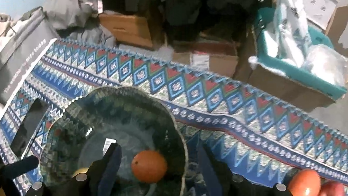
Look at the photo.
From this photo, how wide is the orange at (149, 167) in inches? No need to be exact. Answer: 2 inches
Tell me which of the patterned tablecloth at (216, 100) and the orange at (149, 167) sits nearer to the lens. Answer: the orange
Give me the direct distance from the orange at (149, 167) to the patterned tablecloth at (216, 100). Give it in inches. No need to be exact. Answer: 6 inches
